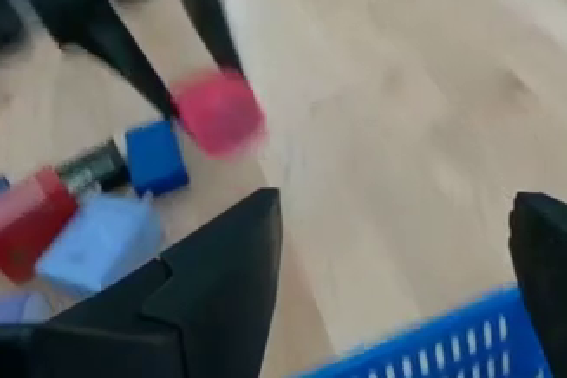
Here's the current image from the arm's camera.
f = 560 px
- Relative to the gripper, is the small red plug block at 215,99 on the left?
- Yes.
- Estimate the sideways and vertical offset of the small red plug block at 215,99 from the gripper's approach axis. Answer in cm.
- 6.7 cm to the left / 2.9 cm down.
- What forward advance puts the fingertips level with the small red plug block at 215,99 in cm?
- 14.5 cm.
